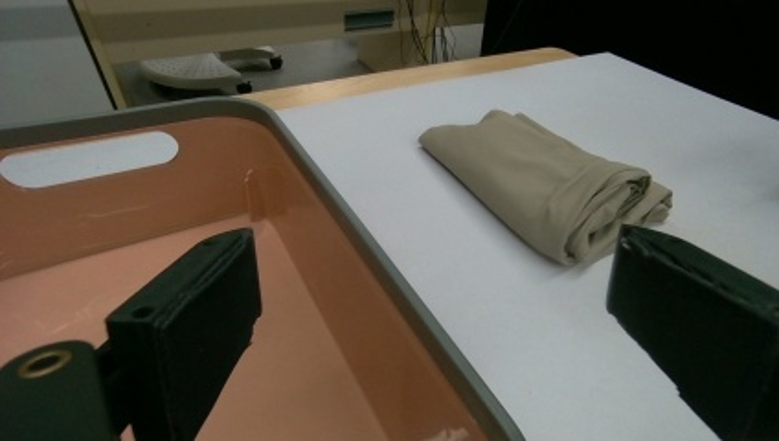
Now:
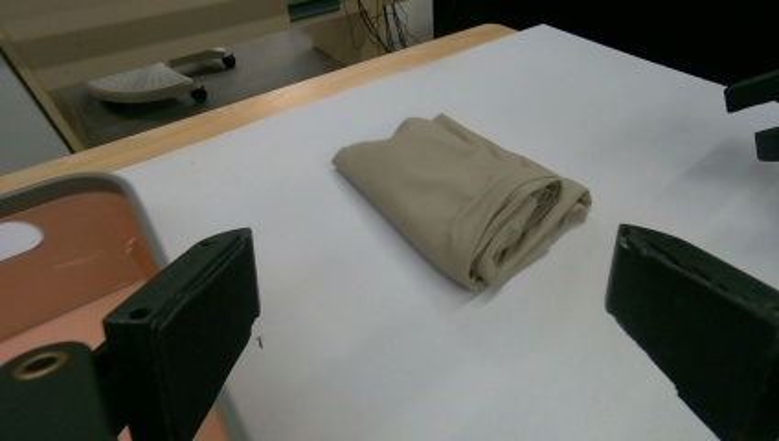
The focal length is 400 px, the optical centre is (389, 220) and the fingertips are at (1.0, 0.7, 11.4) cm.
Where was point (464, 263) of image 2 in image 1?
[562, 235]
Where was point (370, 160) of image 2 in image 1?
[461, 140]
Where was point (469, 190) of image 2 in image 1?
[563, 173]
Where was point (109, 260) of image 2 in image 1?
[223, 188]
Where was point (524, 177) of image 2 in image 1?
[619, 167]
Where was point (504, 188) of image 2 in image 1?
[601, 173]
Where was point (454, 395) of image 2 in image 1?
[551, 354]
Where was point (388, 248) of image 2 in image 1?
[476, 220]
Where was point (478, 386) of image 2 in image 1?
[574, 349]
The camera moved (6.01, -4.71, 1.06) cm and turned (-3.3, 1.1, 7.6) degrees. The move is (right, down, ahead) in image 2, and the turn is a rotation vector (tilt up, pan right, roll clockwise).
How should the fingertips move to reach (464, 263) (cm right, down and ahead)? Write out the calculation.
Same point in image 1: (562, 235)
Lens distortion: small
Without the rotation = (562, 235) rotated by (3.3, -1.1, -7.6) degrees = (552, 190)
Shift in x = 552 - 464 = 88 px
Pixels from centre = 552 - 389 = 163 px
Depth = (focal length * move right - pixels from centre * move ahead) / shift = (400 * 6.01 - 163 * 1.06) / 88 = (2404 - 172.78) / 88 = 2231.22 / 88 = 25.4 cm
Right of the camera = (x - centre x) * depth / focal length = (464 - 389) * 25.4 / 400 = 4.8 cm
Down from the camera = (y - centre y) * depth / focal length = (263 - 220) * 25.4 / 400 = 2.7 cm
From the fingertips = (right, down, depth) - fingertips = (4.8, 2.7, 25.4) - (1.0, 0.7, 11.4) = (3.8, 2.0, 14.0) cm
Would the fingertips close on that exact spot? no
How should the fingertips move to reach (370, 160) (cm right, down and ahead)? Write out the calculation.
Same point in image 1: (461, 140)
Lens distortion: small
Without the rotation = (461, 140) rotated by (3.3, -1.1, -7.6) degrees = (441, 108)
Shift in x = 441 - 370 = 71 px
Pixels from centre = 441 - 389 = 52 px
Depth = (focal length * move right - pixels from centre * move ahead) / shift = (400 * 6.01 - 52 * 1.06) / 71 = (2404 - 55.12) / 71 = 2348.88 / 71 = 33.1 cm
Right of the camera = (x - centre x) * depth / focal length = (370 - 389) * 33.1 / 400 = -1.6 cm
Down from the camera = (y - centre y) * depth / focal length = (160 - 220) * 33.1 / 400 = -5.0 cm
From the fingertips = (right, down, depth) - fingertips = (-1.6, -5.0, 33.1) - (1.0, 0.7, 11.4) = (-2.6, -5.7, 21.7) cm
Would the fingertips close on that exact spot? no
